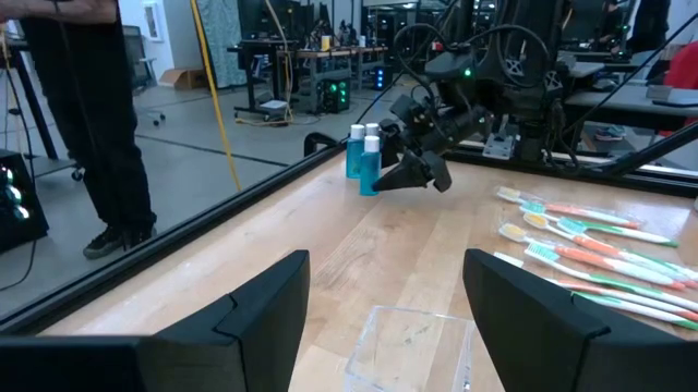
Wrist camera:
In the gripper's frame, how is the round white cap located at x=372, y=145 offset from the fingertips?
Right: 19 millimetres, then down: 48 millimetres, then forward: 423 millimetres

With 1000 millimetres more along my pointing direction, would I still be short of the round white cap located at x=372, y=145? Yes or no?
No

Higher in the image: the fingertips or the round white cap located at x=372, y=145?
The round white cap located at x=372, y=145

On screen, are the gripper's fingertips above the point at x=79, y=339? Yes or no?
Yes

